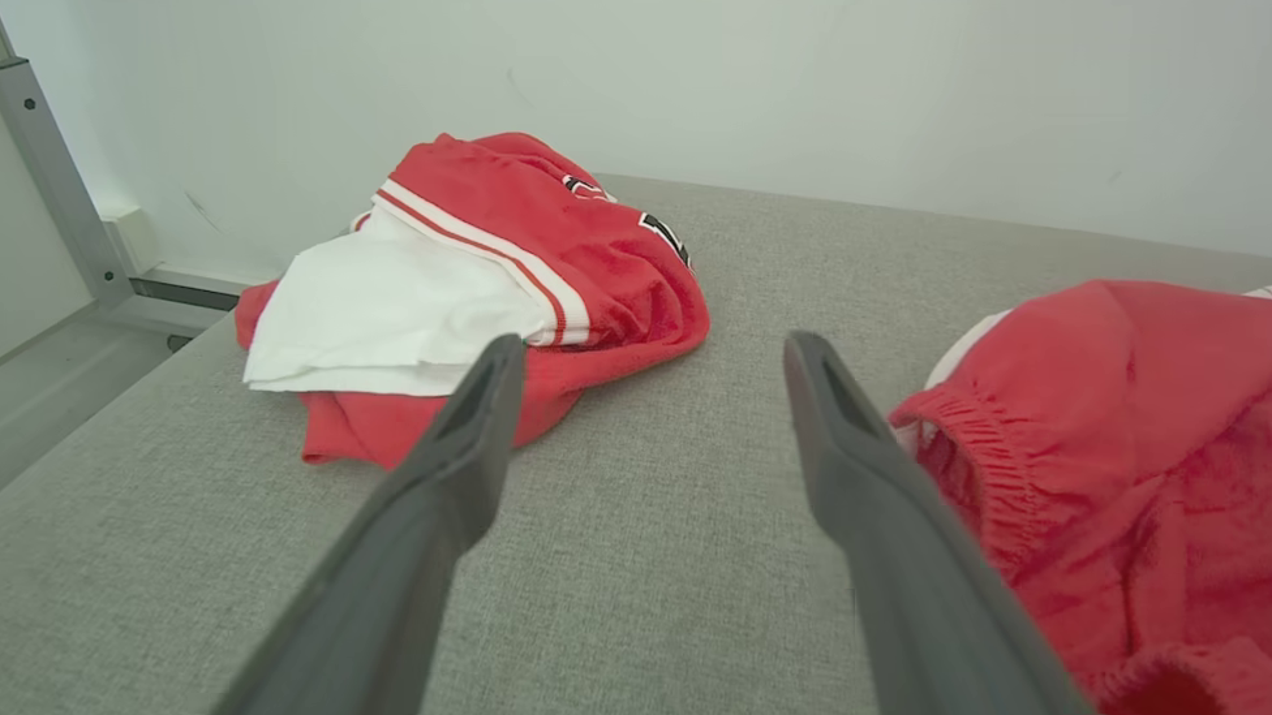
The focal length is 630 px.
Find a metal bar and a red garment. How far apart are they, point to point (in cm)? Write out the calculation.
Metal bar: at (12, 81), depth ≈ 65.7 cm
Red garment: at (1199, 459), depth ≈ 22.9 cm
Offset in the image plane ≈ 96.5 cm
Depth offset = 65.7 − 22.9 = 42.8 cm
Straight-line distance = √(offset in the image plane² + depth offset²) = √(96.5² + 42.8²) = 105.6 cm
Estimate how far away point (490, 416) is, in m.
0.090
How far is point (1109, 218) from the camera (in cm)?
59.1
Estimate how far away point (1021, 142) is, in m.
0.575
